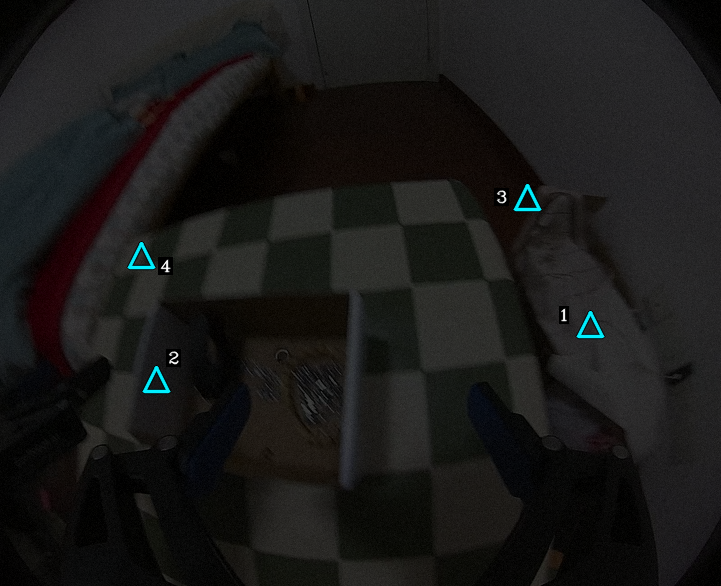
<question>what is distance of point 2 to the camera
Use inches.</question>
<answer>7.3 inches</answer>
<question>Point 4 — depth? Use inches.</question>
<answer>13.2 inches</answer>
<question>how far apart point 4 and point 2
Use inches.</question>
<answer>10.5 inches</answer>
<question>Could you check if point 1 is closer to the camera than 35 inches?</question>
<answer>Yes</answer>
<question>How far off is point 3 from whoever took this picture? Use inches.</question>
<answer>35.9 inches</answer>
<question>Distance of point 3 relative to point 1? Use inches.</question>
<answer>27.3 inches</answer>
